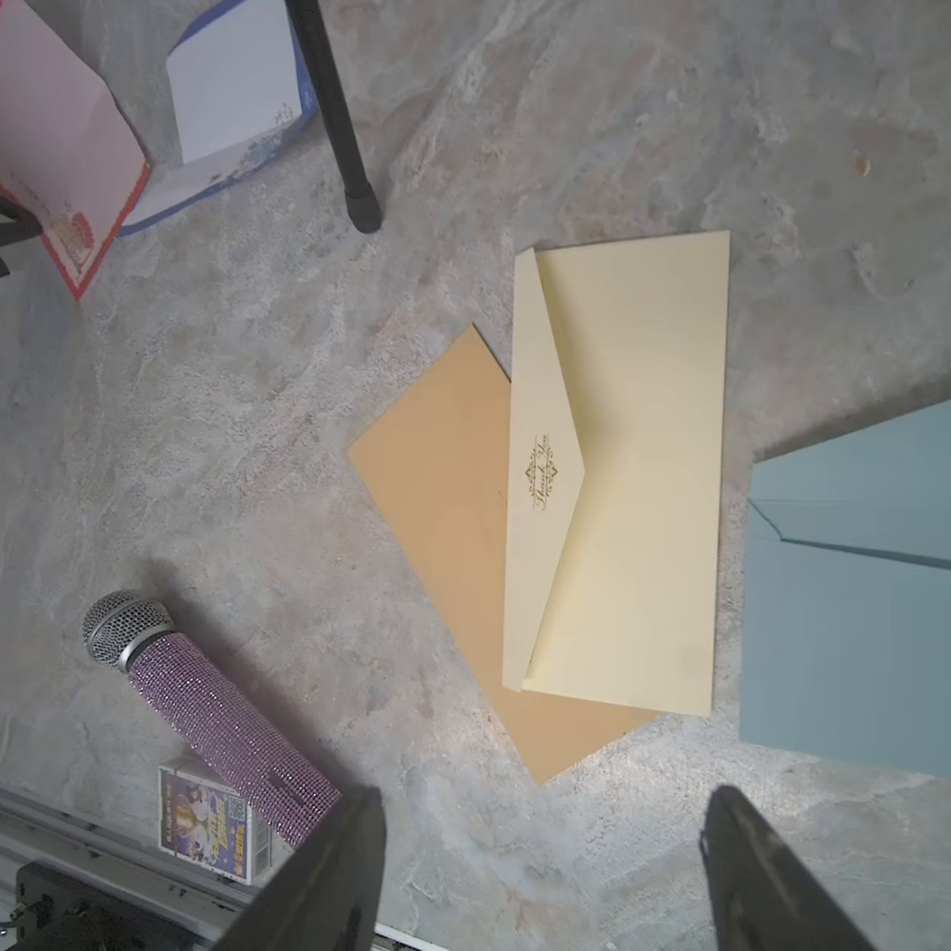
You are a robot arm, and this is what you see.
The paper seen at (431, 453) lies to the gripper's left.
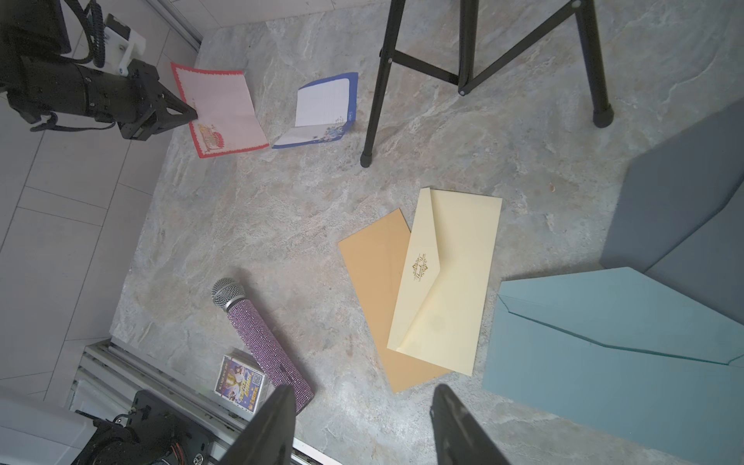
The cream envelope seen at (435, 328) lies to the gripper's right.
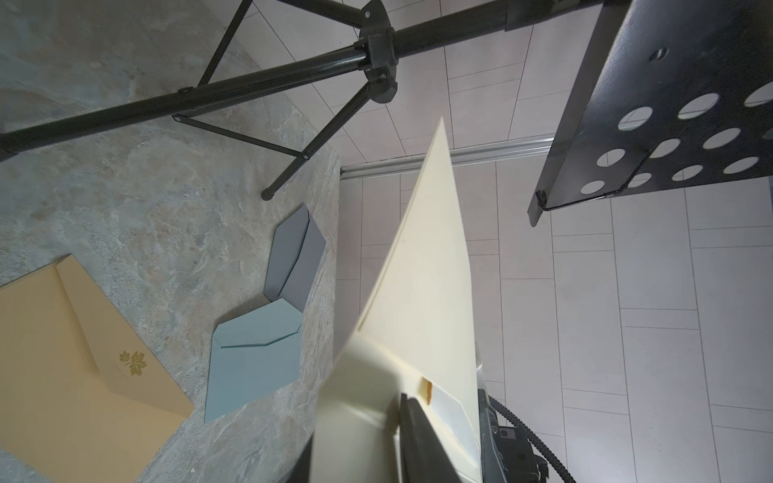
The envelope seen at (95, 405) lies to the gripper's left.
